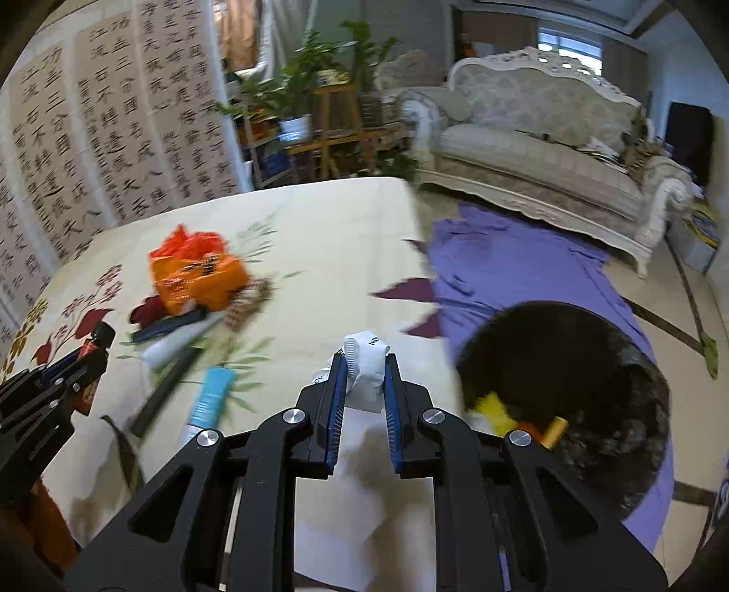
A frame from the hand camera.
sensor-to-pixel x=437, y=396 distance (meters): 0.154
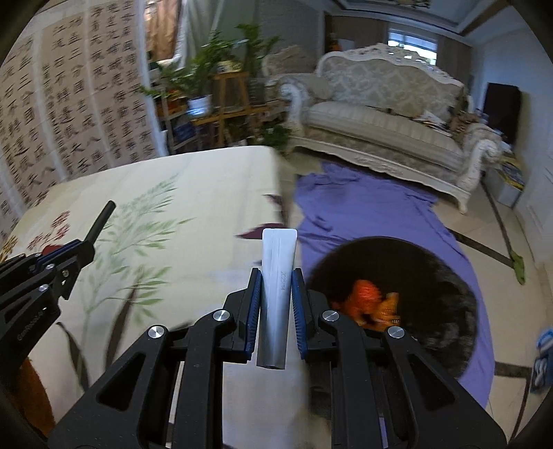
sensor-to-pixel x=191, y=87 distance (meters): 1.130
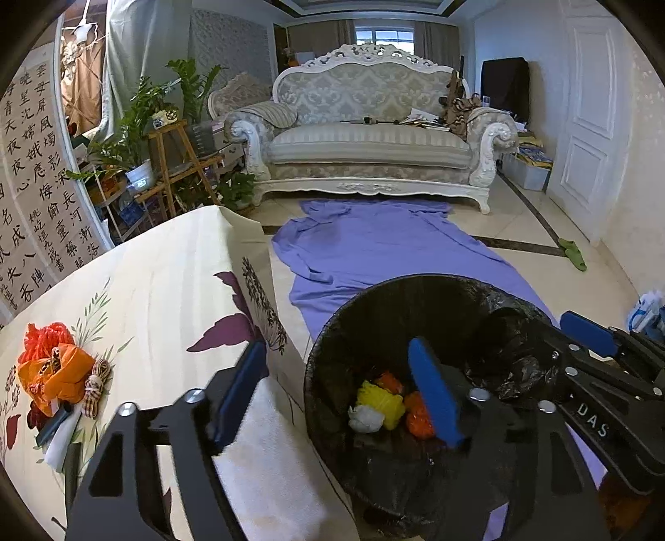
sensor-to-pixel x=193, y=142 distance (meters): 1.058
